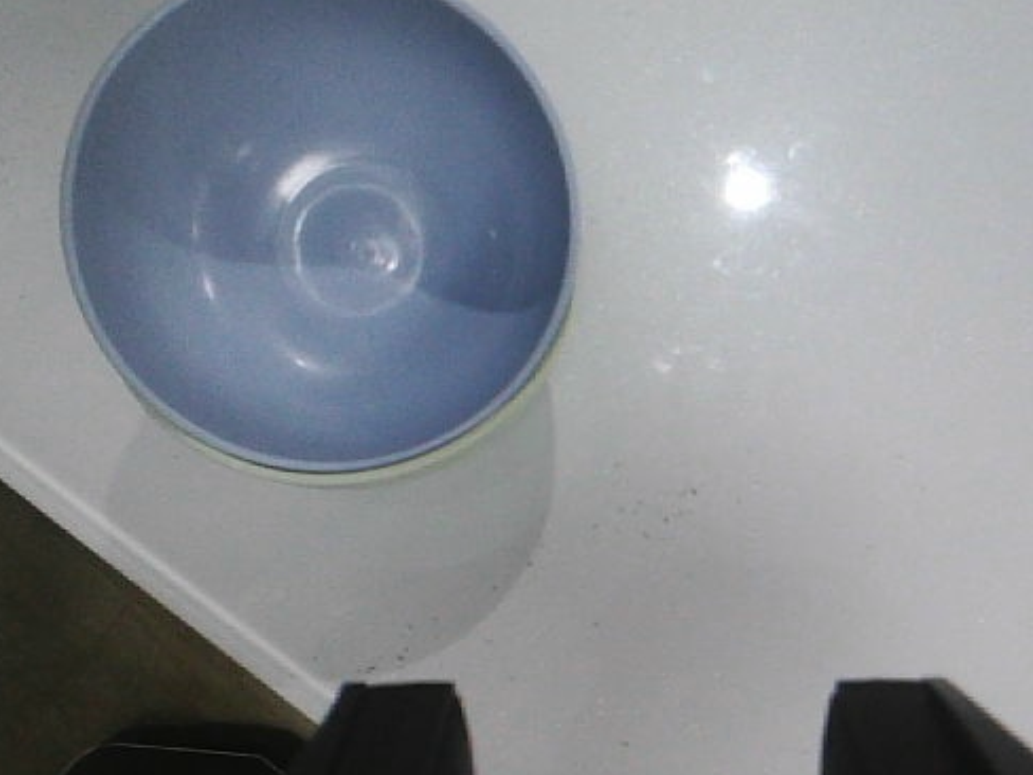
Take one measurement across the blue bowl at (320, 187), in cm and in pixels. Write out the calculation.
Actual span ≈ 13.1 cm
Opposite edges: (64, 235), (572, 235)
Apparent span = 572 − 64 = 508 px
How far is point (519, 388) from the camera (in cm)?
28.1
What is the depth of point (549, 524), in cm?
33.2
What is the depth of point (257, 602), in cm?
32.4
